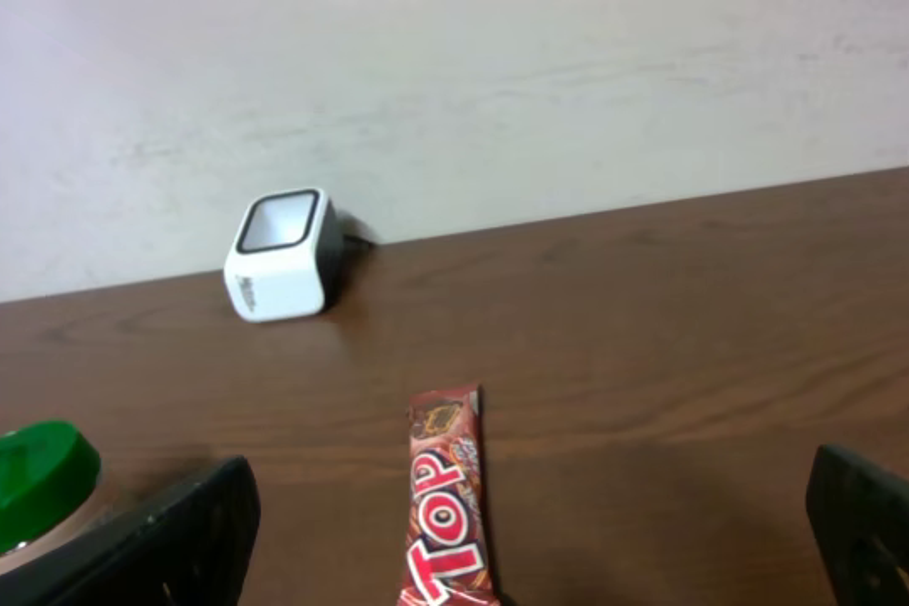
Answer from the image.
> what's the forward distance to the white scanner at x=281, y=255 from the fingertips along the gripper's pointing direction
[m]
That'd be 0.380 m.
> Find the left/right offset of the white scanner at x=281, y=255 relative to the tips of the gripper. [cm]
It comes to 21.8 cm left.
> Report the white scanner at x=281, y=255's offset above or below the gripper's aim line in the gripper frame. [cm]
It's 9.2 cm down in the gripper's frame.
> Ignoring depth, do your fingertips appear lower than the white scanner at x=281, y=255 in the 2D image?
Yes.
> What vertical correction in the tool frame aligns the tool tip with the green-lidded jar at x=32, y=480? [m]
You'd move 0.104 m down.
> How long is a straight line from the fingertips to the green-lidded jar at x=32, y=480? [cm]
The gap is 27.1 cm.
